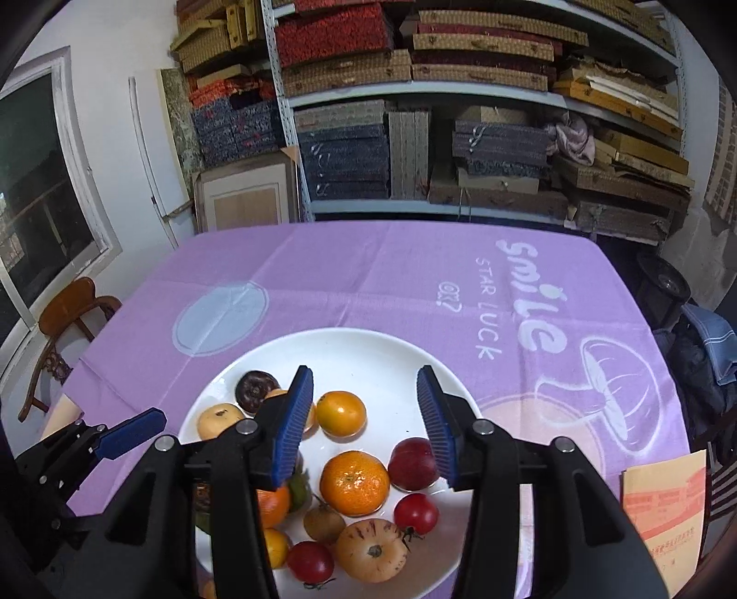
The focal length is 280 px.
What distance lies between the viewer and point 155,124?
912 mm

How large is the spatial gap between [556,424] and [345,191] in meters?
1.22

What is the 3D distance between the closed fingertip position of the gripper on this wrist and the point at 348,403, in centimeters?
8.7

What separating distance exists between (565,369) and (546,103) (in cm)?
106.8

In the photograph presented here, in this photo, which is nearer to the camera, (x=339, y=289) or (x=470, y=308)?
(x=470, y=308)

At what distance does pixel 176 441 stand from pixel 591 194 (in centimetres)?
132.5

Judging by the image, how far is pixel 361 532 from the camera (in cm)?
13.1

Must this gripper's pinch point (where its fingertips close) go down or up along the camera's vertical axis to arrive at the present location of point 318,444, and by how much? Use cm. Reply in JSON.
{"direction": "down", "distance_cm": 8.3}

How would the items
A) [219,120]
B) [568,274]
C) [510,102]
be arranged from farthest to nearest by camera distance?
[219,120] > [510,102] > [568,274]

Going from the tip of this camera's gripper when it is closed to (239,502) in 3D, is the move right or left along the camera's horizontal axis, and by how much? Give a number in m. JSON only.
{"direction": "left", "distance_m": 0.029}

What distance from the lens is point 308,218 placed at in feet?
4.20

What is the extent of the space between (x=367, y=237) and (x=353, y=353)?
28.1 centimetres

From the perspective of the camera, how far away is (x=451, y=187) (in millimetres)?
1057

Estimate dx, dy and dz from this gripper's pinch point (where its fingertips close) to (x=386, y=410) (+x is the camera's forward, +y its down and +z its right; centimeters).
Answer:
(10.5, 5.7, 1.9)

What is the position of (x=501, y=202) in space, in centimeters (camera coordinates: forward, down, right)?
(101.3, -41.3, 56.5)

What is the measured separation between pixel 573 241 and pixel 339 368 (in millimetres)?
488

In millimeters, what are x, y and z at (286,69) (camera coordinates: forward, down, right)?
(841, -966, -318)

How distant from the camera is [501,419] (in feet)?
0.71

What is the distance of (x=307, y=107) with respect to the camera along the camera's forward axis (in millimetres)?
1001

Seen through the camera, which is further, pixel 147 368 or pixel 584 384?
pixel 147 368

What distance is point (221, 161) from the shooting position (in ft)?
4.15

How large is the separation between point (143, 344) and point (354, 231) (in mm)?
421

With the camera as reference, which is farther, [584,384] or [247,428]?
[584,384]

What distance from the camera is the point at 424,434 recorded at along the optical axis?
8.31 inches

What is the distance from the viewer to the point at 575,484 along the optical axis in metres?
0.05

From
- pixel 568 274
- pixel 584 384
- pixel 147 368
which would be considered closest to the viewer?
pixel 584 384

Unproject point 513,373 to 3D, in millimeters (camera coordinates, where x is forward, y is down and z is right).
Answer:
(250, 71, 150)
